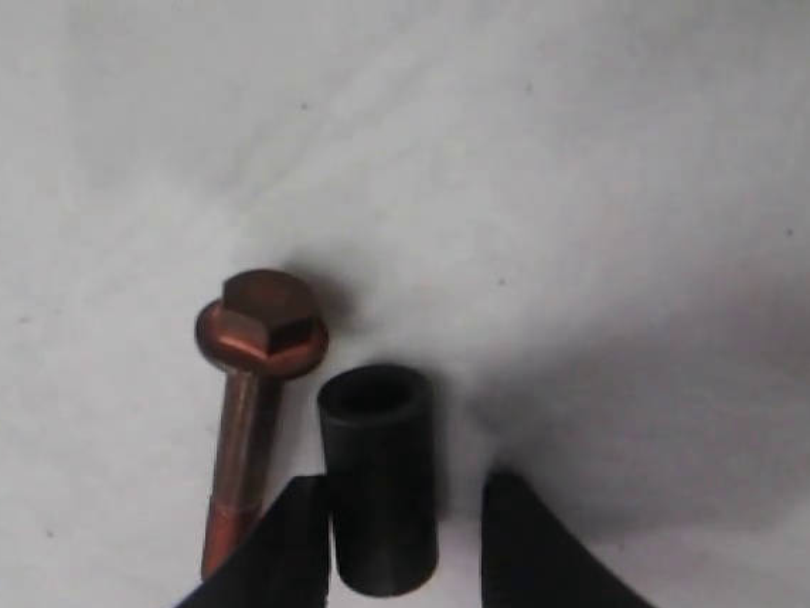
- Need the black sleeve located at (380, 427)'s length. A rough figure will do.
- It's 38mm long.
- Work out how far the copper bolt located at (245, 411) is from the camera's viewpoint. A rough figure will do.
- That's 110mm.
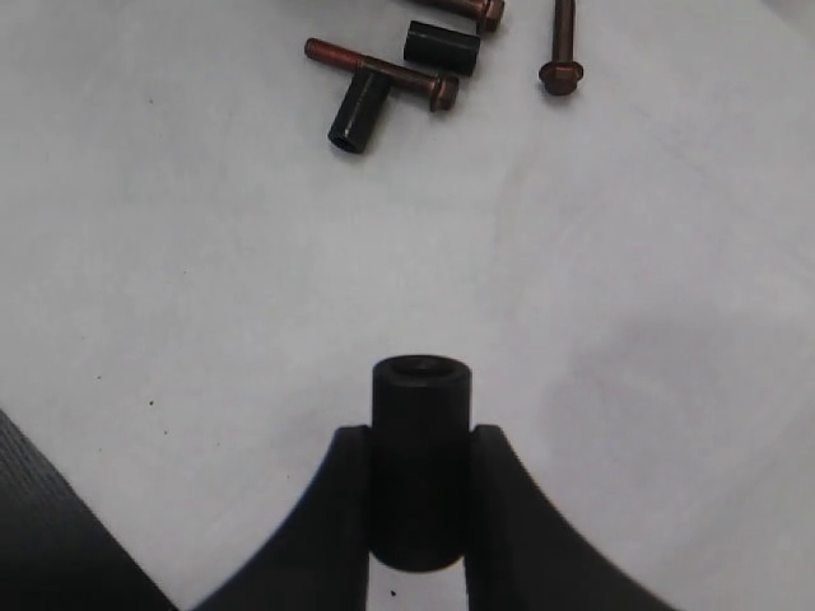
- Work out how far the loose bolt located at (381, 70) is from the camera's viewpoint. A rough figure will do.
- That's 285mm.
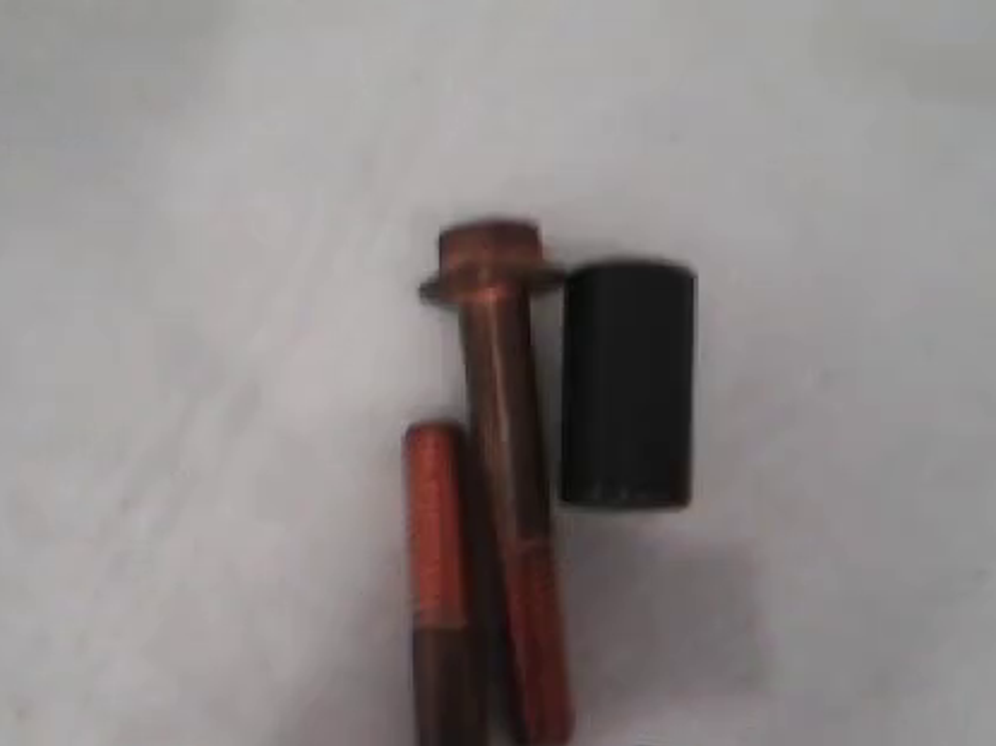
- Work out how far the short black cylindrical sleeve located at (630, 384) is from the camera's viewpoint. A rough figure will do.
- That's 157mm.
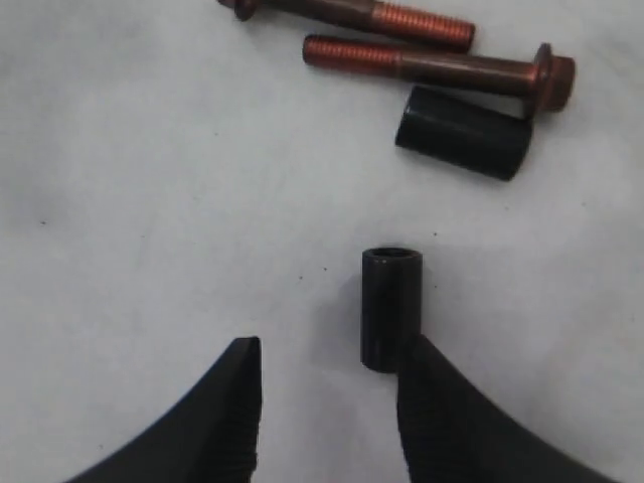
- Work out how far the black sleeve located at (463, 133) is from the camera's viewpoint. A rough figure will do.
- That's 134mm.
